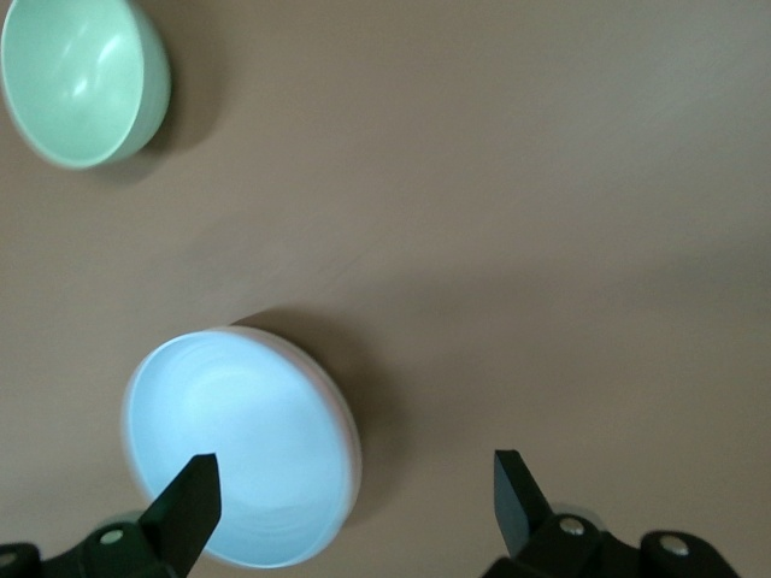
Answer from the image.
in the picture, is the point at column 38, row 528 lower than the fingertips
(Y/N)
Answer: Y
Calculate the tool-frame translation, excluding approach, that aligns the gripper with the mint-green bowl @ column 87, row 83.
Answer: left by 225 mm, up by 199 mm
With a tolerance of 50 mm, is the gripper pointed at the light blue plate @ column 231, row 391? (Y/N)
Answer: N
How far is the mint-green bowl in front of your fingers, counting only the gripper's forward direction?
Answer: 228 mm
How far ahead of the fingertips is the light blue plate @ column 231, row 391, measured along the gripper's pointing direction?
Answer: 192 mm
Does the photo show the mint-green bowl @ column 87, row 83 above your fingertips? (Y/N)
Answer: Y
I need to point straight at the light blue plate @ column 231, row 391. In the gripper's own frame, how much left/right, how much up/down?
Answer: left by 108 mm, down by 40 mm
